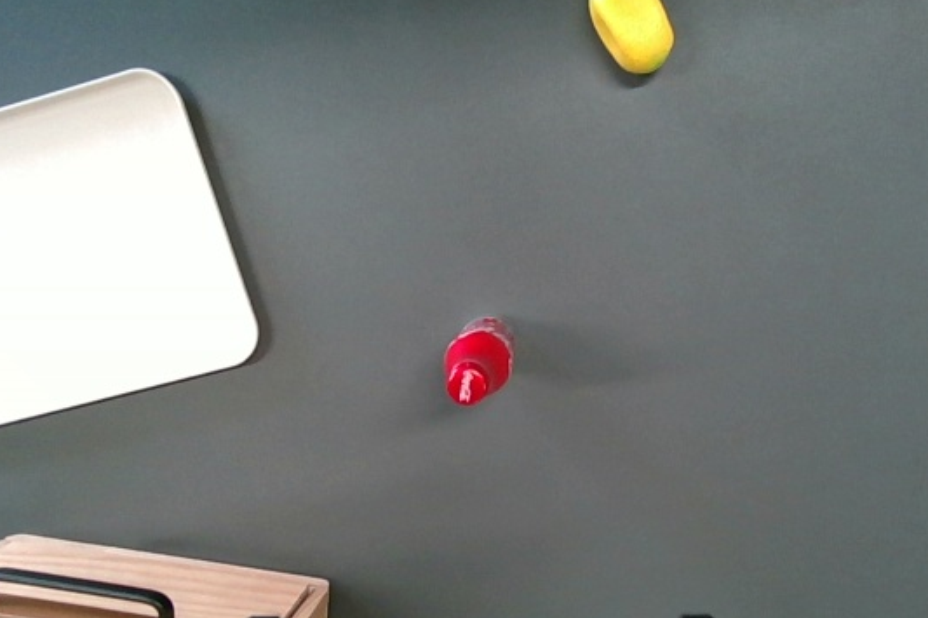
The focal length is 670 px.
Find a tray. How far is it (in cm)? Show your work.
Pixel: (75, 241)
Endpoints: (34, 100), (109, 397)
Size in the image = √((109 - 34)² + (397 - 100)²) = 306 px
Real size ≈ 26.6 cm
Distance from the camera = focal length × real size / size in the image = 670 × 26.6 / 306 = 58.2 cm
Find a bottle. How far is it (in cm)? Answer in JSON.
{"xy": [477, 364], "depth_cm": 47.0}
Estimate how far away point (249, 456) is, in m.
0.647
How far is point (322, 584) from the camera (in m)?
0.664
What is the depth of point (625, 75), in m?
0.558
